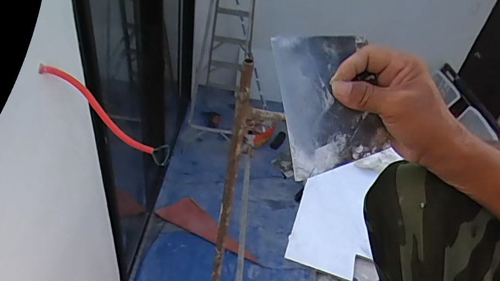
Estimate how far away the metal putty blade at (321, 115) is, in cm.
35.8
